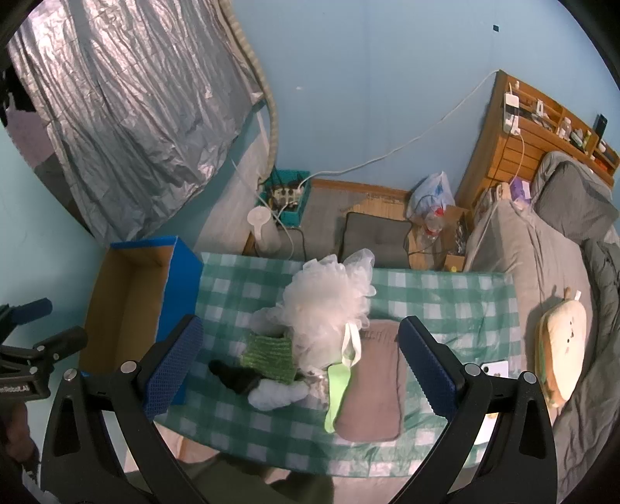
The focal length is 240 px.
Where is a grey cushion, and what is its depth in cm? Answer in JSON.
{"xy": [376, 236], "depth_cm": 99.3}
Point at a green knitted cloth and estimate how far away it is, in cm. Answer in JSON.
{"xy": [269, 356], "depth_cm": 34.4}
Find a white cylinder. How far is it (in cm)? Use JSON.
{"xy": [263, 228], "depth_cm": 113.4}
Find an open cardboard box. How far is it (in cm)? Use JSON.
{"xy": [128, 294], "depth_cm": 48.0}
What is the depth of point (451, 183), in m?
1.178
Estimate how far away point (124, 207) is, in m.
0.496
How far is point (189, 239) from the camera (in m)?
0.852
